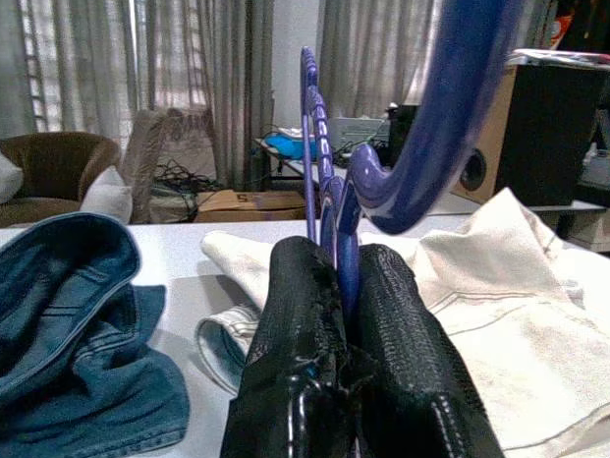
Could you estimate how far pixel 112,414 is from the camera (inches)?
10.5 in
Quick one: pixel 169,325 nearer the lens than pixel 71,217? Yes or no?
no
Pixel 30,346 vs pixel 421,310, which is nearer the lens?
pixel 421,310
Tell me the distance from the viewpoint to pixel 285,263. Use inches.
3.1 in
